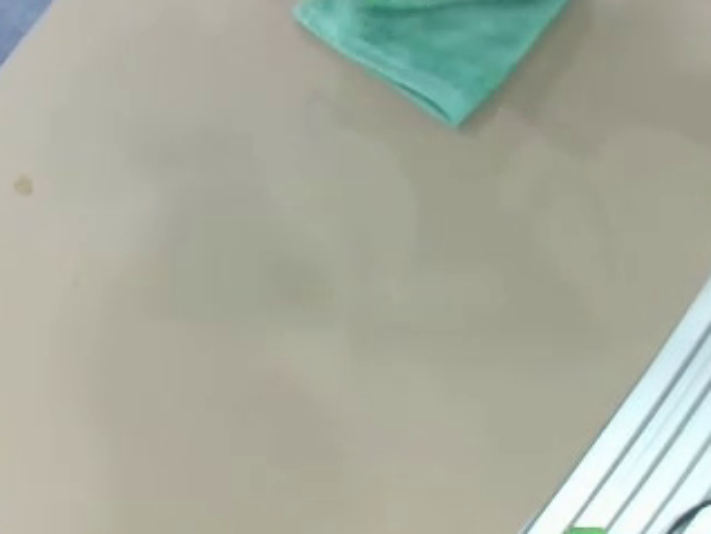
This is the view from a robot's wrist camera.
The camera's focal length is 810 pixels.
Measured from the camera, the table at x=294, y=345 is 61.2 centimetres away.
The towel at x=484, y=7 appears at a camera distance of 63.5 centimetres.
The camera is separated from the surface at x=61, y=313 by 64.1 centimetres.
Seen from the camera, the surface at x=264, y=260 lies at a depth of 62.6 centimetres.
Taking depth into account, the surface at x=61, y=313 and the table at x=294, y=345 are 20.0 centimetres apart.
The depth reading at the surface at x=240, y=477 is 60.1 centimetres.
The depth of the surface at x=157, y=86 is 66.2 centimetres.
